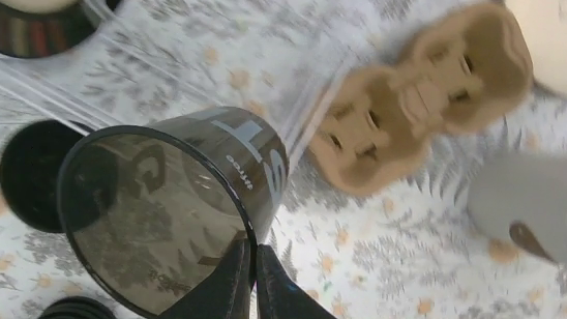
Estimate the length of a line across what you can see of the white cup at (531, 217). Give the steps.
Physical span ≈ 9.7 cm
Edges: (531, 154), (531, 253)
Span in pixels = 253 - 154 = 99 px
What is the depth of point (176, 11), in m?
0.40
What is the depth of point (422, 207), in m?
0.46
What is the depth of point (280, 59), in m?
0.42
